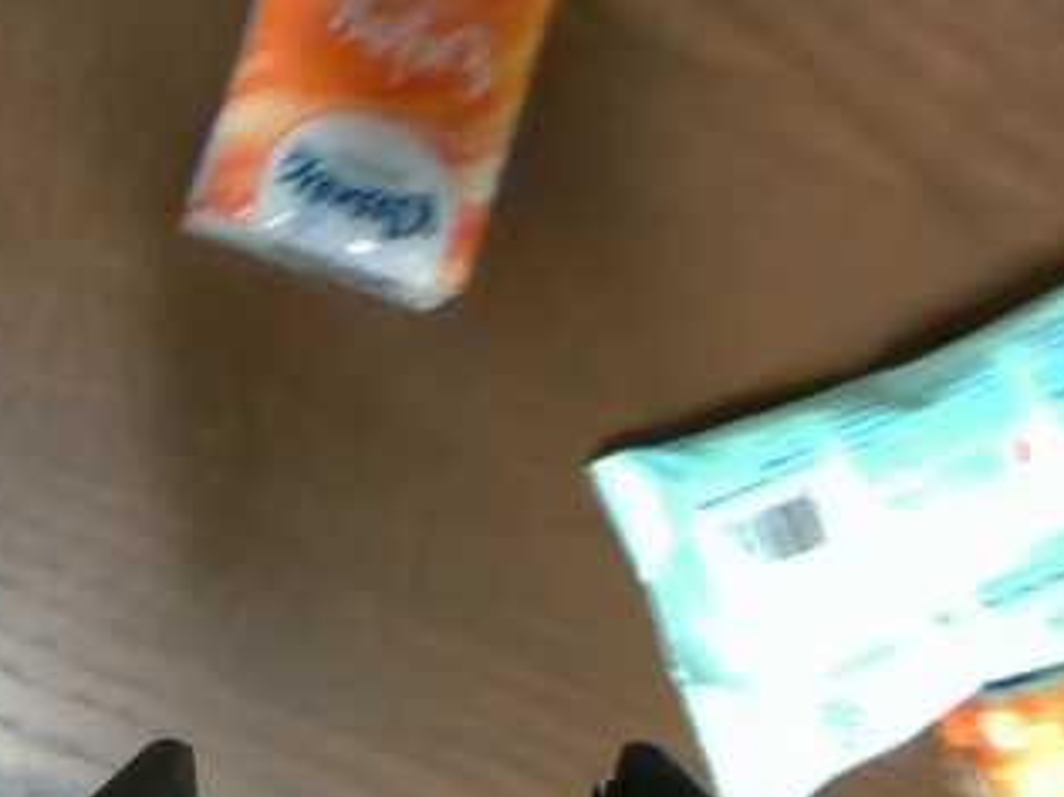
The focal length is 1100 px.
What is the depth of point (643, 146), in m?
0.241
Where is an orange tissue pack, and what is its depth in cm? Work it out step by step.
Position in the image: (349, 177)
Edge pixels: (249, 26), (515, 115)
Span in the image = √((515 - 249)² + (115 - 26)²) = 280 px
Physical span ≈ 5.1 cm
Distance from the camera = focal length × physical span / span in the image = 1100 × 5.1 / 280 = 20.0 cm
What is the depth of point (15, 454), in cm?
21.2
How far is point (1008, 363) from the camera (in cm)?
23.5
